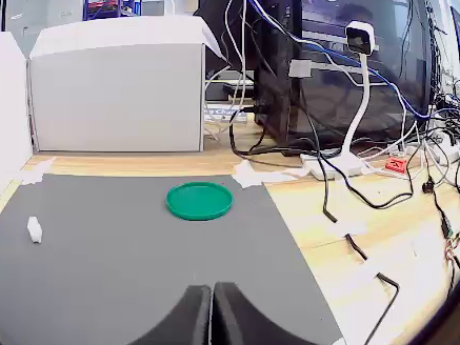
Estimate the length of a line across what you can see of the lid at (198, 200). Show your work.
Actual size ~ 8.6 cm
Edges: (166, 200), (233, 200)
Size in pixels = 233 - 166 = 67 px
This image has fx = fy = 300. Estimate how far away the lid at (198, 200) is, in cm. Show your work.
Depth = focal length * actual size / size in pixels = 300 * 8.6 / 67 = 38.5 cm
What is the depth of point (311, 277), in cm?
23.6
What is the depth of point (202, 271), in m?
0.256
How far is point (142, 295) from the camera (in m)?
0.219
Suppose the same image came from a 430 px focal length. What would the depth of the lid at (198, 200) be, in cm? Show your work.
Depth = focal length * actual size / size in pixels = 430 * 8.6 / 67 = 55.2 cm
